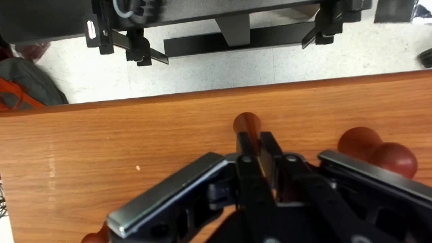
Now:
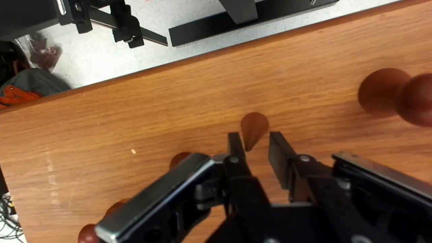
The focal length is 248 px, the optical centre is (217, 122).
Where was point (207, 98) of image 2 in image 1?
[213, 130]
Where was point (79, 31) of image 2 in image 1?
[101, 53]
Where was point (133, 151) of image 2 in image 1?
[137, 167]
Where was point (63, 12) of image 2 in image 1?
[92, 37]
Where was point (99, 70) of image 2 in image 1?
[87, 69]
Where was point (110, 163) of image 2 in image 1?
[113, 175]
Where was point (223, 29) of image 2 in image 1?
[217, 48]
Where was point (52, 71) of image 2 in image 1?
[37, 62]
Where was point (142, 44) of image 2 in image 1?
[150, 64]
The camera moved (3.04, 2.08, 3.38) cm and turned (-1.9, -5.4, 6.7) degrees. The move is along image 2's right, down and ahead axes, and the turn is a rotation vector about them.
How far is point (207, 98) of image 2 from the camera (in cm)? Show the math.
Match in image 1: (213, 130)
Lens distortion: small
Corrected for the turn = (213, 130) rotated by (1.9, 5.4, -6.7) degrees = (237, 121)
Disparity in x = 237 − 207 = 30 px
Pixels from centre = 237 − 217 = 20 px
Depth = (focal length × move right − pixels from centre × move ahead) ÷ disparity = (248 × 3.04 − 20 × 3.38) ÷ 30 = (753.92 − 67.6) ÷ 30 = 686.32 ÷ 30 = 22.9 cm
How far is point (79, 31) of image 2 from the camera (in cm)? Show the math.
Match in image 1: (101, 53)
Lens distortion: small
Corrected for the turn = (101, 53) rotated by (1.9, 5.4, -6.7) degrees = (120, 59)
Disparity in x = 120 − 79 = 41 px
Pixels from centre = 120 − 217 = -97 px
Depth = (focal length × move right − pixels from centre × move ahead) ÷ disparity = (248 × 3.04 − (-97) × 3.38) ÷ 41 = (753.92 − (-327.86)) ÷ 41 = 1081.78 ÷ 41 = 26.4 cm
